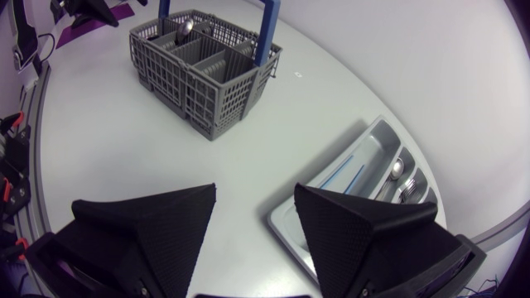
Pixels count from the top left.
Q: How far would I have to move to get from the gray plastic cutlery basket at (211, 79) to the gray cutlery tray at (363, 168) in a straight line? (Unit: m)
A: 0.327m
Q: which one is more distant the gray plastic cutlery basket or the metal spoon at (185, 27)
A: the metal spoon
